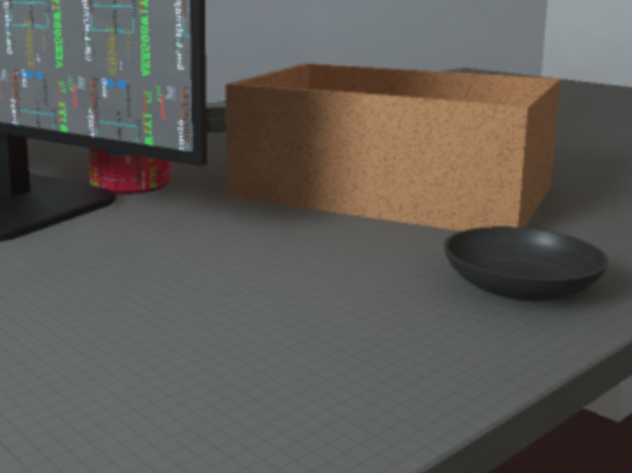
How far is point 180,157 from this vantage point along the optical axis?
68.6 cm

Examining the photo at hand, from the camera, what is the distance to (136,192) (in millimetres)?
873

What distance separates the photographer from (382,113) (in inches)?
30.63

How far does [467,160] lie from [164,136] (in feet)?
0.901

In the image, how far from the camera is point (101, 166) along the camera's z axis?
0.863 meters

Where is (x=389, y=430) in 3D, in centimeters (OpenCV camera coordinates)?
(3.9, 10.3, 45.7)

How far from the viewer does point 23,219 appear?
2.468 ft

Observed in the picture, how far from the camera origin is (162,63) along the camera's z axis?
0.668m

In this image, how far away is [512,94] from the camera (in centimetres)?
91.4

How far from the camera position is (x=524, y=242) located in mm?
696

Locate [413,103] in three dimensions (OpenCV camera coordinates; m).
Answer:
(0.090, -0.123, 0.763)

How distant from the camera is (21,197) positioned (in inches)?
32.33

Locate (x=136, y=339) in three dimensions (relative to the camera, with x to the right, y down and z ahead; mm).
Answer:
(-119, 68, 549)
